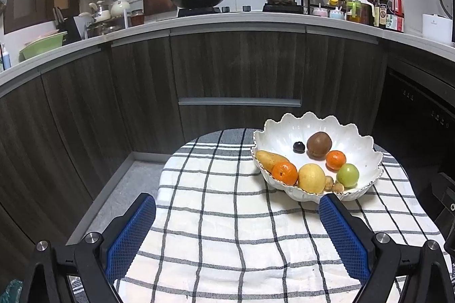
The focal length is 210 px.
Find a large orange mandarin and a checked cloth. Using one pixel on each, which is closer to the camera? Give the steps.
Large orange mandarin: pixel (285, 172), depth ≈ 35.1 cm
Checked cloth: pixel (235, 262), depth ≈ 26.5 cm
Compare the depths: 26.5 < 35.1
Closer to the camera: checked cloth
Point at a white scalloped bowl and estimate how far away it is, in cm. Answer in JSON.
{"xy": [277, 138], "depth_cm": 49.4}
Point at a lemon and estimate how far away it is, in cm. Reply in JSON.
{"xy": [311, 176], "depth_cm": 34.7}
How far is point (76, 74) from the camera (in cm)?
67.4
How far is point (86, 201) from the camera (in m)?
0.767
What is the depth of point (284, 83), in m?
0.884
